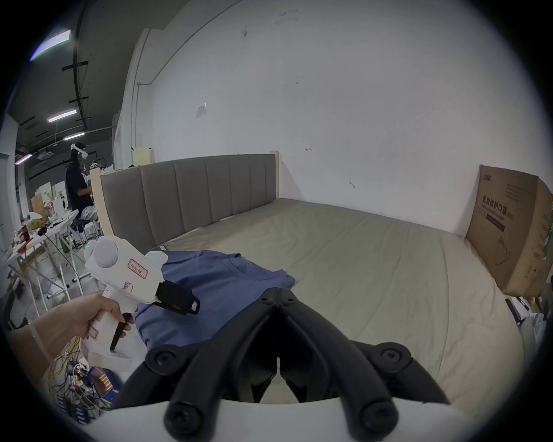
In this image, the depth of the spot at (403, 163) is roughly 76 centimetres.
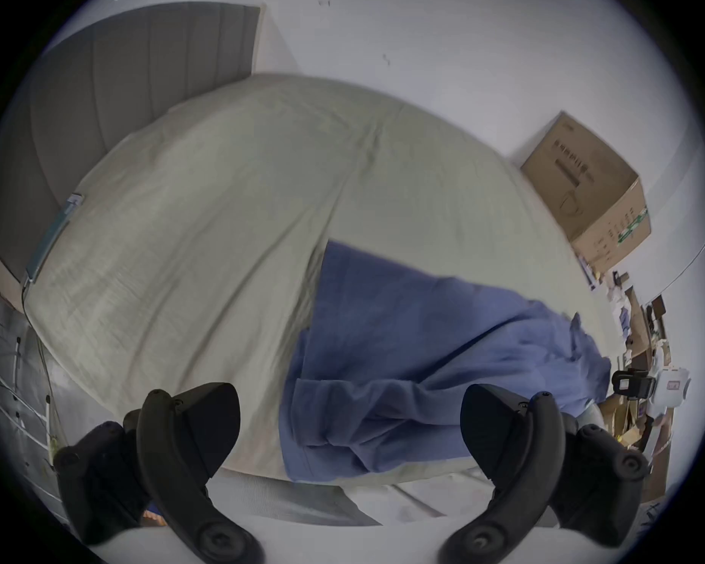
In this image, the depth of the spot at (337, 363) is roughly 15 centimetres.
